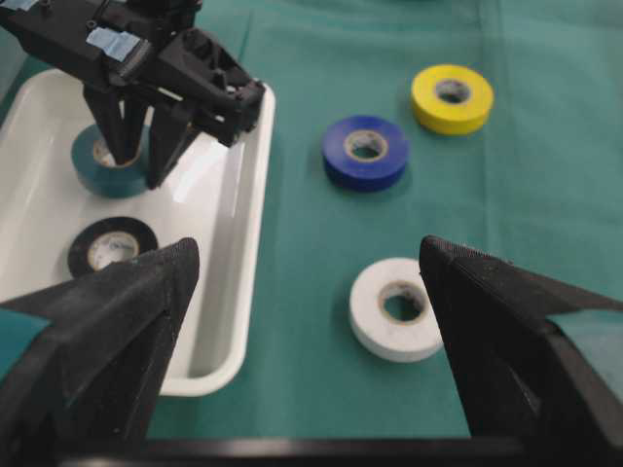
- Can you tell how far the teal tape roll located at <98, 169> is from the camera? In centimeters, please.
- 48.4cm
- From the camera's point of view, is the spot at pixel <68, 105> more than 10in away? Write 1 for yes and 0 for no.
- 1
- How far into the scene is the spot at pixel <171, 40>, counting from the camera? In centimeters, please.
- 39.6cm
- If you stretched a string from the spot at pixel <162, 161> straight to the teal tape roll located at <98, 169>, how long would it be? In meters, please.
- 0.072m
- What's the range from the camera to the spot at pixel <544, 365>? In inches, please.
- 3.6in
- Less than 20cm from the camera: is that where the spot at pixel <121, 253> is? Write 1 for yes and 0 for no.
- 0
